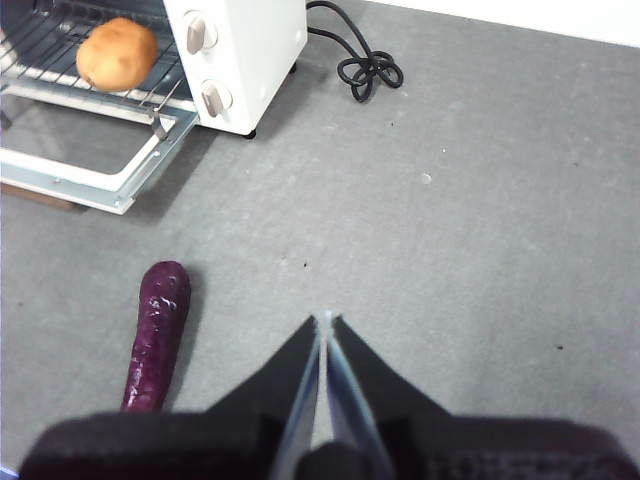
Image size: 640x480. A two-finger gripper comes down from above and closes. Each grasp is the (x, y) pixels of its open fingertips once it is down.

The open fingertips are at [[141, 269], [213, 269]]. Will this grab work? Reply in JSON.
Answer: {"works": false, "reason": "slips"}

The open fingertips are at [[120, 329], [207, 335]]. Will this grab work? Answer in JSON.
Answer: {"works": true}

